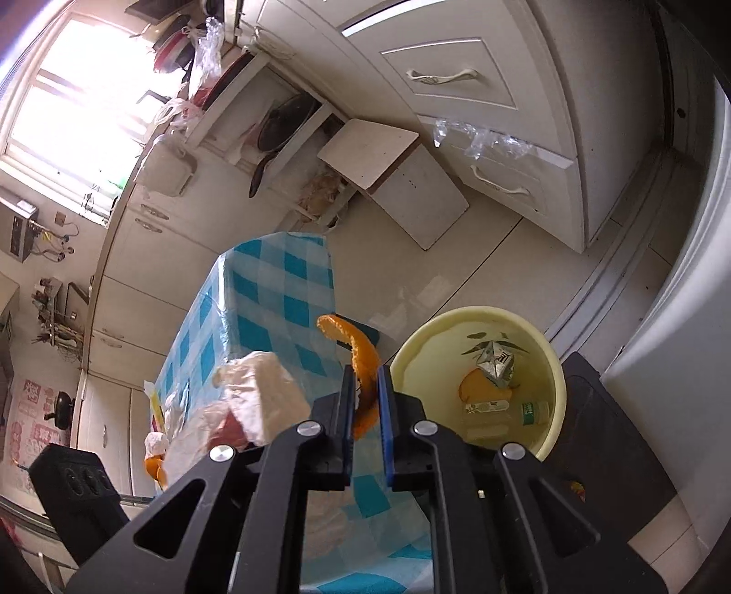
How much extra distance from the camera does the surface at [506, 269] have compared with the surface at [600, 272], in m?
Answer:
0.142
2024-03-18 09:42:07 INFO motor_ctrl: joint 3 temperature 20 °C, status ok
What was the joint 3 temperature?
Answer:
The joint 3 temperature was 20 °C.
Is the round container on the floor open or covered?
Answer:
Open
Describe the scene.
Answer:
A black gripper holds a curved orange piece in a tiled kitchen, with a checked cloth below it on the left. A pale yellow round container with some rubbish in it stands on the floor. White cabinets, shelves with pans and a bright window are also in view.
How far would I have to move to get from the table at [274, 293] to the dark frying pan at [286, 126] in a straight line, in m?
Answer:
0.635
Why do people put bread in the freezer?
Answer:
Freezing bread keeps it from going stale or mouldy for longer.
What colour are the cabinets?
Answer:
White
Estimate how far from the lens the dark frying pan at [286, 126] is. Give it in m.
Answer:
0.755
